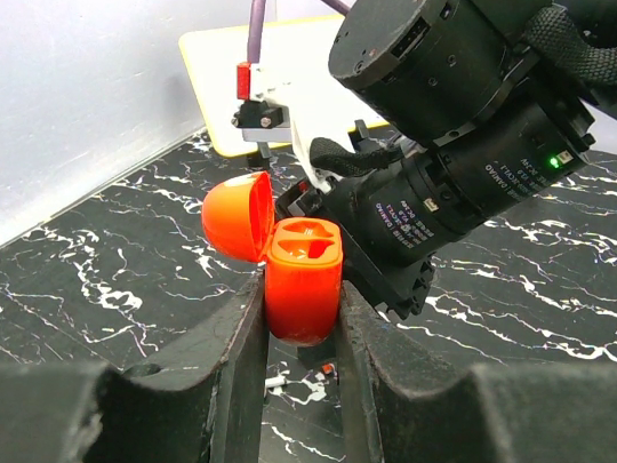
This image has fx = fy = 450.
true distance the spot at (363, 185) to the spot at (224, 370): 18.1 cm
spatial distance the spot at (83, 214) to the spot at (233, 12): 43.8 cm
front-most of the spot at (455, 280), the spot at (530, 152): The spot at (530, 152)
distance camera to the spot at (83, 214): 53.1 cm
